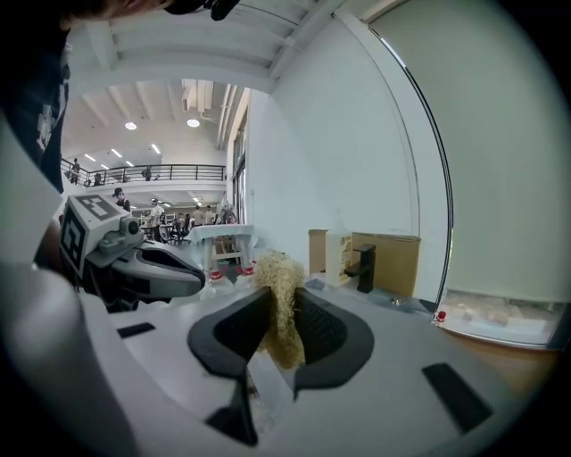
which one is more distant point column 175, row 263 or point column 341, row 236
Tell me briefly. That would be point column 341, row 236.
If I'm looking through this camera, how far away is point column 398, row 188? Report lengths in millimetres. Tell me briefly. I'd estimate 413 millimeters.
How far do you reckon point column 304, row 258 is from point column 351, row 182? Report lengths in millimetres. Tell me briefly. Estimated: 598 millimeters.
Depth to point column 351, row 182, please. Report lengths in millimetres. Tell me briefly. Looks like 597 millimeters.
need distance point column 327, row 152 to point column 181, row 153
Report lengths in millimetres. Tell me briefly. It comes to 6159 millimeters.
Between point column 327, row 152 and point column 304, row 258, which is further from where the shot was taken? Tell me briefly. Point column 304, row 258 sits farther back.
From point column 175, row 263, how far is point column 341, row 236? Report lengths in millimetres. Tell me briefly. Somewhere around 491 millimeters.
